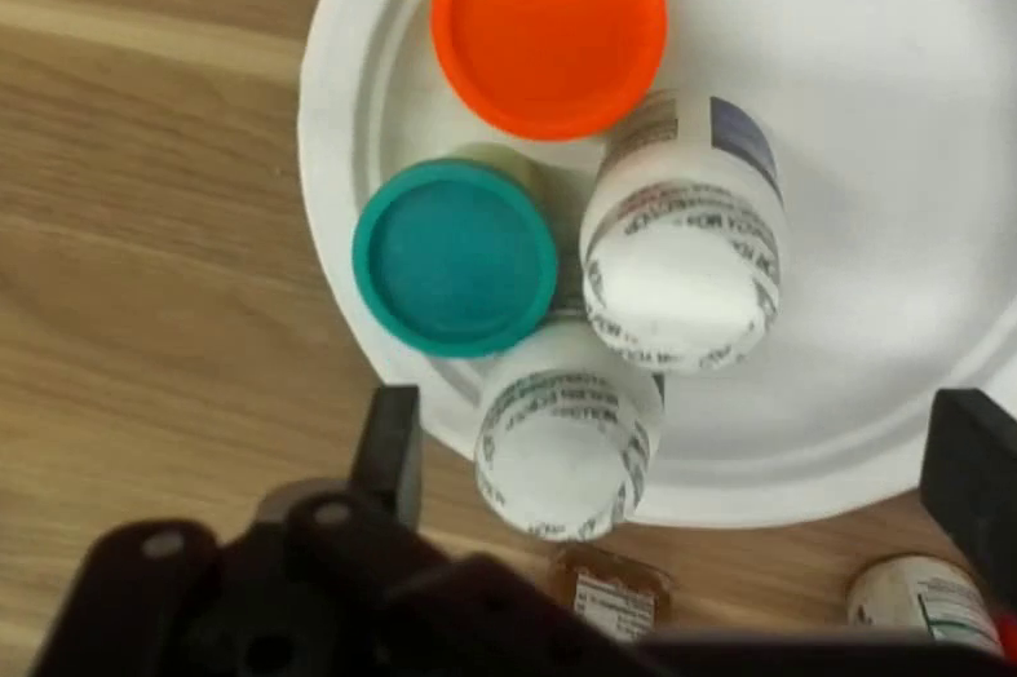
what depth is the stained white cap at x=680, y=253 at 7.4 in
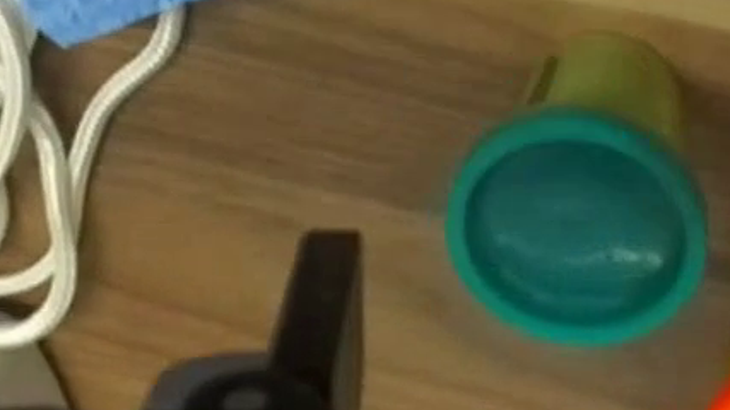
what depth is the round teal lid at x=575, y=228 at 9.6 in
